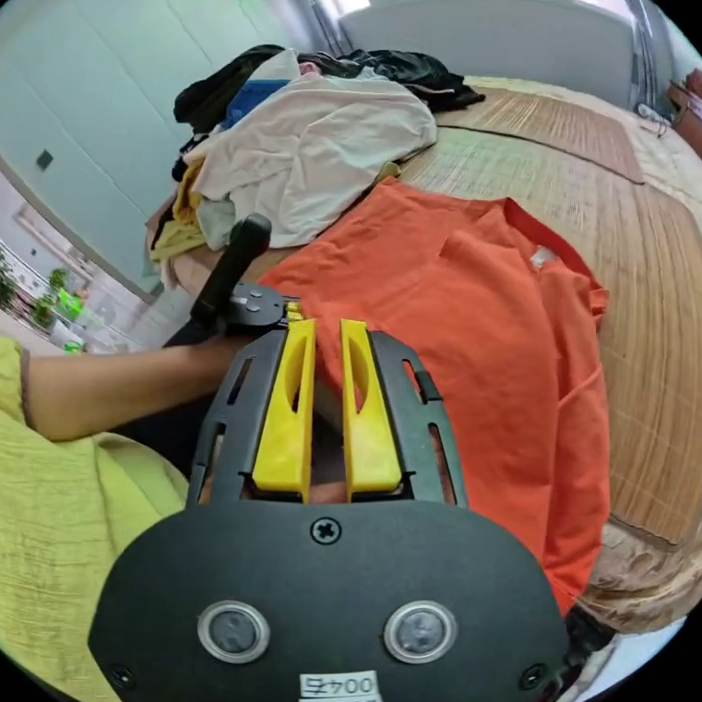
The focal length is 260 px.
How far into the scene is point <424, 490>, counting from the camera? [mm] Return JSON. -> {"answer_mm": 60}
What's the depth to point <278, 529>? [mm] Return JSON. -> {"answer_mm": 46}
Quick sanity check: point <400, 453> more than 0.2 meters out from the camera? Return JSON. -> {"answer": false}
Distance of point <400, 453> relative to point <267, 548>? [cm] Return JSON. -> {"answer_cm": 4.2}
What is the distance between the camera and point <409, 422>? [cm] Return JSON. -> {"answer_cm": 7.7}
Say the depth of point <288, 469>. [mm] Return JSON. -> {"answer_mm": 63}
